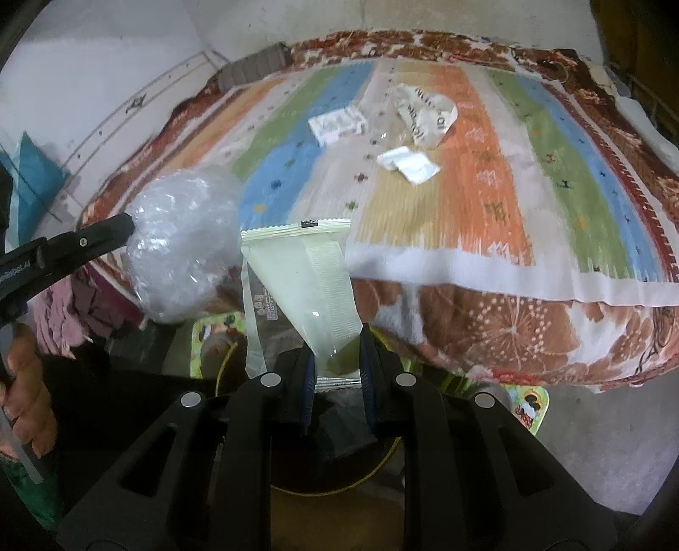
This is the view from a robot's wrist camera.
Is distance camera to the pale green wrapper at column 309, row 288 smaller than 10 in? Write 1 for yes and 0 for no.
1
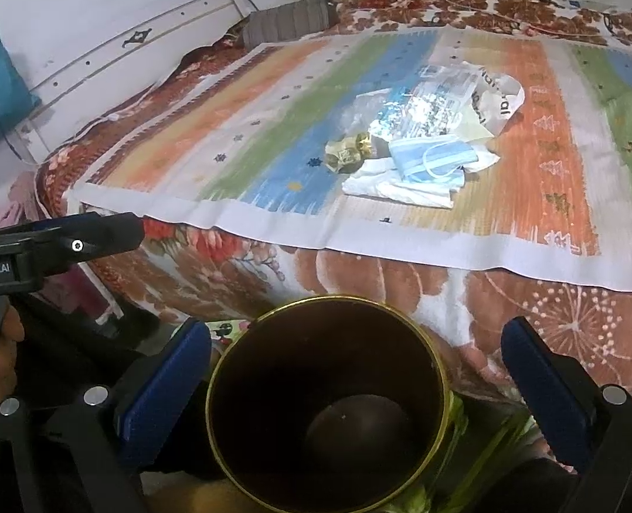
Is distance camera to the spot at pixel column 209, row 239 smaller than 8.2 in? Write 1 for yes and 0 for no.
0
